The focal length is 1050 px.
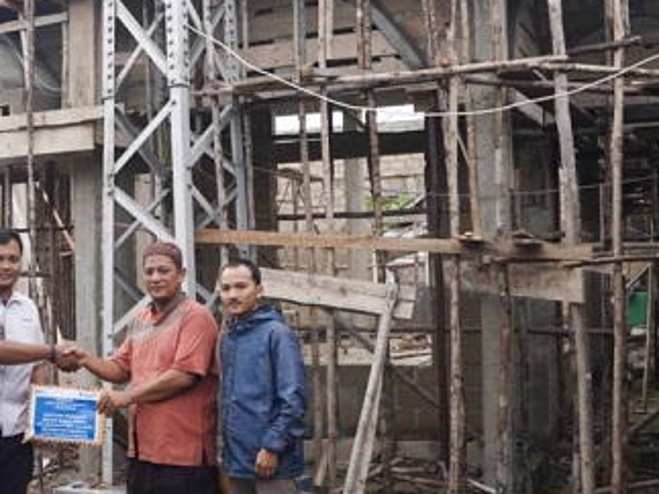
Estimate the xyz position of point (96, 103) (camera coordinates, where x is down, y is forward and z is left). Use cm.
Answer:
(-130, 923, 209)

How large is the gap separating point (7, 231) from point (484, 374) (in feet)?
14.2

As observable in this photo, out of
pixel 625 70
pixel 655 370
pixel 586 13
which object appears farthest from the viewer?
pixel 655 370

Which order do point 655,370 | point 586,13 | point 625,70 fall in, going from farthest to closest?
point 655,370 → point 586,13 → point 625,70

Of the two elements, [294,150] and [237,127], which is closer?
[237,127]

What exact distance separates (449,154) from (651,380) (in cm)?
953

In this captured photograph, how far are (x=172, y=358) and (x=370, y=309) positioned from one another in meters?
1.76

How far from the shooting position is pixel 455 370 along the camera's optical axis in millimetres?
6909

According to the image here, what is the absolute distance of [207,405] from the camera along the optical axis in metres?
5.43

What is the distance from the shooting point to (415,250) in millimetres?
6842

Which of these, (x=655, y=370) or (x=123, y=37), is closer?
(x=123, y=37)

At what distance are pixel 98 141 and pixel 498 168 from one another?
142 inches

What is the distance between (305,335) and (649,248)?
683cm

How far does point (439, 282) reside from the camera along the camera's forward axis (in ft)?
27.6

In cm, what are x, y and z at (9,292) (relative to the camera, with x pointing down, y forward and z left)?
(24, 526, 165)

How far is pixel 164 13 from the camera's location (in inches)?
335

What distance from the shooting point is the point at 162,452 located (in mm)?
5369

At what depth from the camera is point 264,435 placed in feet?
17.1

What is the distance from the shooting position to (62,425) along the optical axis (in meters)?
5.21

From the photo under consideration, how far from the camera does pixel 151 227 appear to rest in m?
8.30

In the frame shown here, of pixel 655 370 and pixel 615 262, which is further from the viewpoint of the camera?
pixel 655 370

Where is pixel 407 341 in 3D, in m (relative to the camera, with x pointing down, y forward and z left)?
(1.49, 16.85, -1.19)

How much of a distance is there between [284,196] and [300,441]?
13454 mm
